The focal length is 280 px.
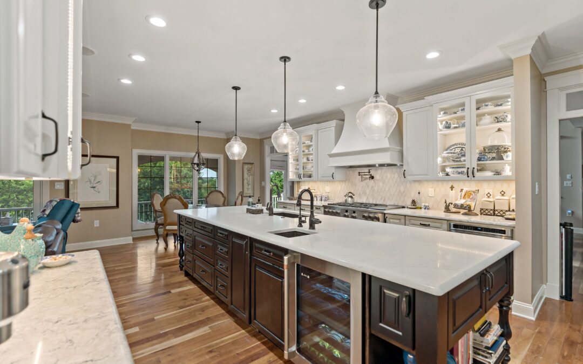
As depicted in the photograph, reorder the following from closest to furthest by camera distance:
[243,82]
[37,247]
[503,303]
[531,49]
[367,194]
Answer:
[37,247] < [503,303] < [531,49] < [243,82] < [367,194]

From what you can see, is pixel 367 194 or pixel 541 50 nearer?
pixel 541 50

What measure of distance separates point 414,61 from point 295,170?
12.1 feet

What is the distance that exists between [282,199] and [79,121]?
645 centimetres

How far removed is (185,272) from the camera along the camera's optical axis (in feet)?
12.8

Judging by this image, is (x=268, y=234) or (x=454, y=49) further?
(x=454, y=49)

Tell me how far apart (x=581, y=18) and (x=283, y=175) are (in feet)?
25.8

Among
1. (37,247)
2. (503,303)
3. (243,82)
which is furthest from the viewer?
(243,82)

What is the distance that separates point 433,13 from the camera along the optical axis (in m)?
2.25

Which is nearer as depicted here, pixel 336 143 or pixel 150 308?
pixel 150 308

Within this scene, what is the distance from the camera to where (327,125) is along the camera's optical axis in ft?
18.0

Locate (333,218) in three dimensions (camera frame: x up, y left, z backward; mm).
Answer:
(-399, -461, -3088)

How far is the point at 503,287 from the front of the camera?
183cm

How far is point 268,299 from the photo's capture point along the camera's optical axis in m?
2.21

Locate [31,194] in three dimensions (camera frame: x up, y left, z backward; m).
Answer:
(-0.23, 4.66, -5.09)

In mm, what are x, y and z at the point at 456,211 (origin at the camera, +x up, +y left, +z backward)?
(-378, -2139, -3682)

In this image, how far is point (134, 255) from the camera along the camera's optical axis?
491 cm

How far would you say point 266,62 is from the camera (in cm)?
318

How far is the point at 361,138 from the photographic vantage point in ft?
15.1

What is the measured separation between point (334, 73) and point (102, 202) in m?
5.17

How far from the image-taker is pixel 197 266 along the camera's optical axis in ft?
11.5

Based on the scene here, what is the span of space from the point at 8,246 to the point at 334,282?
5.13ft

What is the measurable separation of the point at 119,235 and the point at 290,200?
364cm
